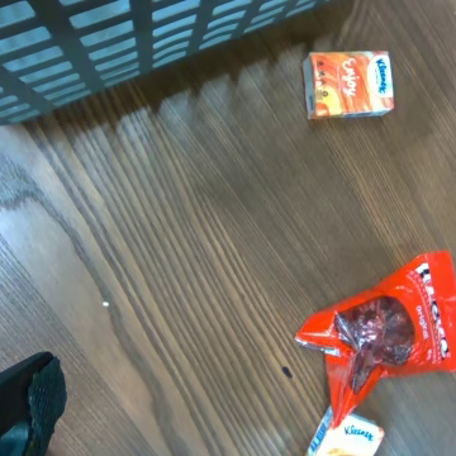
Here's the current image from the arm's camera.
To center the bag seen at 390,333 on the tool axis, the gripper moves 4in to the right and 6in down.
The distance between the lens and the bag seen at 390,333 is 13in.
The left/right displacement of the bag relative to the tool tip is 4in to the right.
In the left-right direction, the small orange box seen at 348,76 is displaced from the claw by 3in to the right.
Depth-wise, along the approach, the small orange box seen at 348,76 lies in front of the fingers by 12in.
